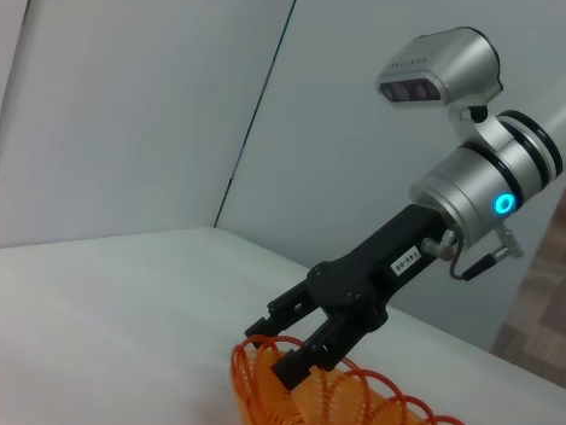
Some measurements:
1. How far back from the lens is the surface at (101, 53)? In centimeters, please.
59.0 cm from the camera.
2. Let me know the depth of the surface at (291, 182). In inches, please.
35.0 in or so.
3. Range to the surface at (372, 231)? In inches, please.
34.0 in, roughly.
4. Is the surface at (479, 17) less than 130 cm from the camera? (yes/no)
yes
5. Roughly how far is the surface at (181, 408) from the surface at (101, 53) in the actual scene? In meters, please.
That's roughly 0.302 m.
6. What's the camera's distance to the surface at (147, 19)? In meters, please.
About 0.626 m.
